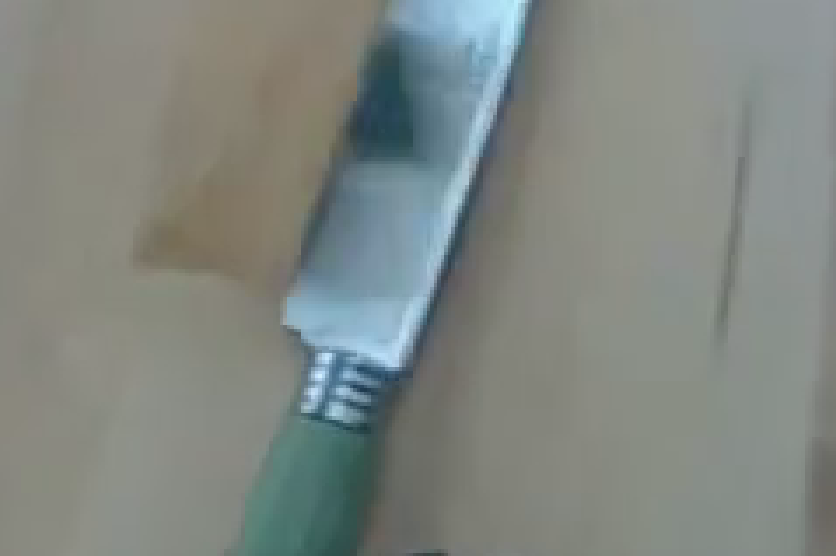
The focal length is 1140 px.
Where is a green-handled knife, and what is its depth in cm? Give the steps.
Location: (445, 47)
Opposite edges: (300, 273), (426, 313)
Span in pixels = √((426 - 300)² + (313 - 273)²) = 132 px
Physical span ≈ 1.8 cm
Depth = focal length × physical span / span in pixels = 1140 × 1.8 / 132 = 15.5 cm
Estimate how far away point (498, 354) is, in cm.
14.4
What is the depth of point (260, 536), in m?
0.138
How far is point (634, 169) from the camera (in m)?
0.149
